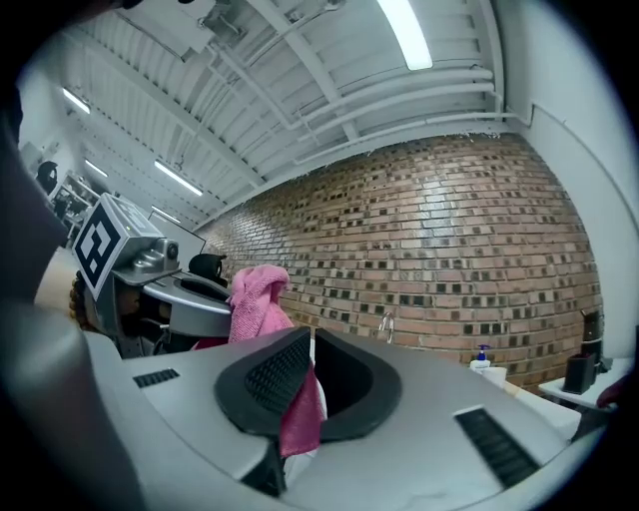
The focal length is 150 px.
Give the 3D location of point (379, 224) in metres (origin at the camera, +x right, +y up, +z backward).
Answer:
(0.407, 0.183, -0.903)

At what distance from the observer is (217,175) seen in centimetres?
240.6

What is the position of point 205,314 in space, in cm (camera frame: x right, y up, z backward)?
(-8.7, -4.9, -9.8)

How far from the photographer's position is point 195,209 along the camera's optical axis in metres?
3.602

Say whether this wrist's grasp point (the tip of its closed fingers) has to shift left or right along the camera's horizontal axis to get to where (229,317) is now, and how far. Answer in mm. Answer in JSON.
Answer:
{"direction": "left", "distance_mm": 65}

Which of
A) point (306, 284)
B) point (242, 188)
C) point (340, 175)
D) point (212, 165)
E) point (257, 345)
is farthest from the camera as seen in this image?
point (242, 188)

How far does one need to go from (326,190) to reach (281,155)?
3.998ft

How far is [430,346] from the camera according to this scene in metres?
0.503

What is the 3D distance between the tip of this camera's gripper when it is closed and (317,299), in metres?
0.835

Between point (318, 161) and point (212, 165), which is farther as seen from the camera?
point (212, 165)

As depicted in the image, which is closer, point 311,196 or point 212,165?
point 311,196

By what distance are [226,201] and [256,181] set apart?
1.335 metres

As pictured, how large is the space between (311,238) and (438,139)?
144.8 centimetres

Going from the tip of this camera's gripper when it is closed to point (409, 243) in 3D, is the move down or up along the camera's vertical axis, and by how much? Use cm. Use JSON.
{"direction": "up", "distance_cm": 10.7}

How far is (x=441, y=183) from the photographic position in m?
0.772

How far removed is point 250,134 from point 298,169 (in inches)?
34.30

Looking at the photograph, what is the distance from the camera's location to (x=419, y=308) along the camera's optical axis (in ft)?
1.967

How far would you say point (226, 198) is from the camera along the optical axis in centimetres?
304.2

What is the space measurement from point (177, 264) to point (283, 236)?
48.64 inches

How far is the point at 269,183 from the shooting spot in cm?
216.1

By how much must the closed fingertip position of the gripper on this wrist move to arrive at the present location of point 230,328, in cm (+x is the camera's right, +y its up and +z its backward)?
(-6.5, -1.1, -0.3)

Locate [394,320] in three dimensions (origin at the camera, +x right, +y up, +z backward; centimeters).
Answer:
(38.0, -32.7, -63.8)

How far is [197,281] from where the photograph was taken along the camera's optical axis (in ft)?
0.468

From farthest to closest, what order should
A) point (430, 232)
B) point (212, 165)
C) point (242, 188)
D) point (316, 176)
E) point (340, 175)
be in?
point (242, 188) → point (212, 165) → point (316, 176) → point (340, 175) → point (430, 232)

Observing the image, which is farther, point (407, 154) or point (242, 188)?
point (242, 188)

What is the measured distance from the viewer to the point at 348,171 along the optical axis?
4.241 ft

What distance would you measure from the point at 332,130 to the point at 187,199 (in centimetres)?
402.3
